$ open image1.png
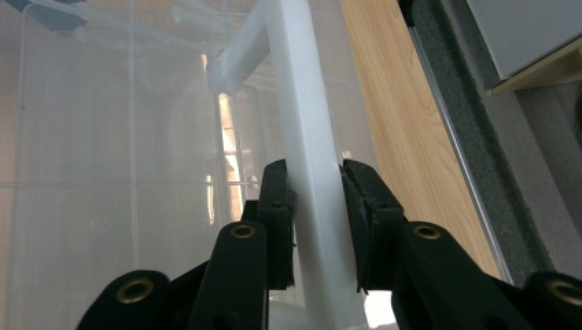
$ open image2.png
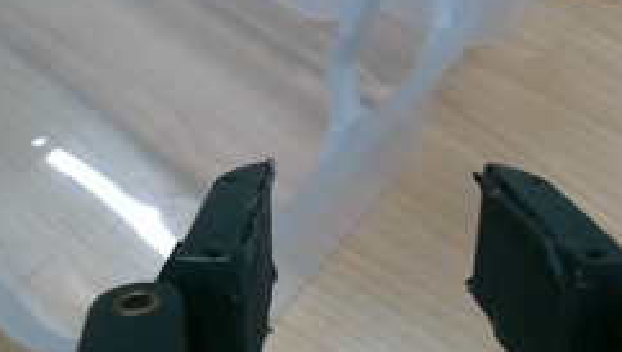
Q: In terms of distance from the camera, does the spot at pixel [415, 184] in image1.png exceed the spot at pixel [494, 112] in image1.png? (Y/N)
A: N
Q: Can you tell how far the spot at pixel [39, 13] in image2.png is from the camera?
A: Seen from the camera, the spot at pixel [39, 13] in image2.png lies at a depth of 31.6 centimeters.
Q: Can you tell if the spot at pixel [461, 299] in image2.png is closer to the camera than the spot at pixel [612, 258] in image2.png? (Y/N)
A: N
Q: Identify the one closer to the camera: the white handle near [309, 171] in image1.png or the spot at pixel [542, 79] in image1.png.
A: In the depth comparison of the white handle near [309, 171] in image1.png and the spot at pixel [542, 79] in image1.png, the closer one is the white handle near [309, 171] in image1.png.
